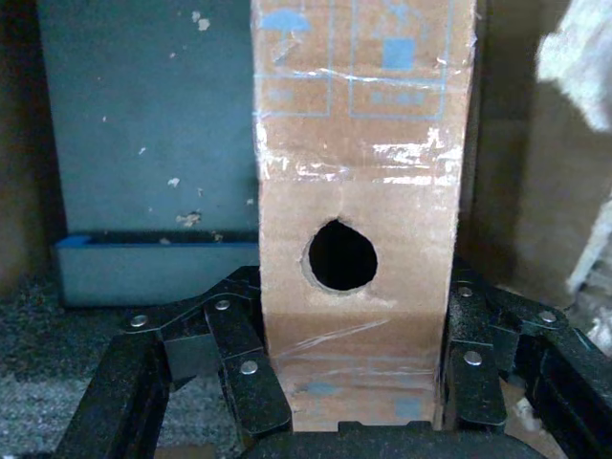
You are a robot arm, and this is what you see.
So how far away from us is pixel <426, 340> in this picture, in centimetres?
About 10.9 cm
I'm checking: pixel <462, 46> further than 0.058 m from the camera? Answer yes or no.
Yes
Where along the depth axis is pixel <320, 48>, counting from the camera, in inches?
About 3.7 in
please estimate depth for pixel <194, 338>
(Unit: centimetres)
About 10.9 cm
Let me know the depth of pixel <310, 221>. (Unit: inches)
About 4.1 in
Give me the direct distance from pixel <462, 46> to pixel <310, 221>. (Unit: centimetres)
About 5.3 cm
